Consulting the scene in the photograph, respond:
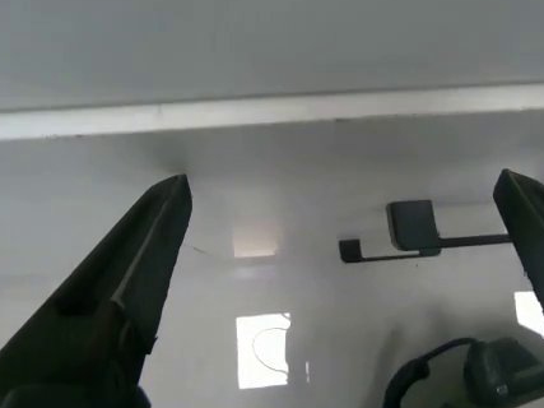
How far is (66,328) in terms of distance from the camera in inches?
3.14

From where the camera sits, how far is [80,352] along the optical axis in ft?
0.246

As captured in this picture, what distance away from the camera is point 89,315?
8.5 centimetres

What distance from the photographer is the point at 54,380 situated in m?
0.072

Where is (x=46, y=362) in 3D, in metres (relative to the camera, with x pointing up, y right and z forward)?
(-0.027, -0.038, 0.074)

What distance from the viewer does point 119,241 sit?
100 millimetres

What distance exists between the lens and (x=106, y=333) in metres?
0.080

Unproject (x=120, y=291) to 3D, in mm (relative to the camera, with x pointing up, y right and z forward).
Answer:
(-18, -30, 87)

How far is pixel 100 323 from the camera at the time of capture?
8.0cm

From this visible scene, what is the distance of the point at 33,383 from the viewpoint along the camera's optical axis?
0.072m

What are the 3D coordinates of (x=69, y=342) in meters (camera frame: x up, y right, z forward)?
(-0.025, -0.036, 0.077)

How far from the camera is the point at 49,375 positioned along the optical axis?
7.2cm
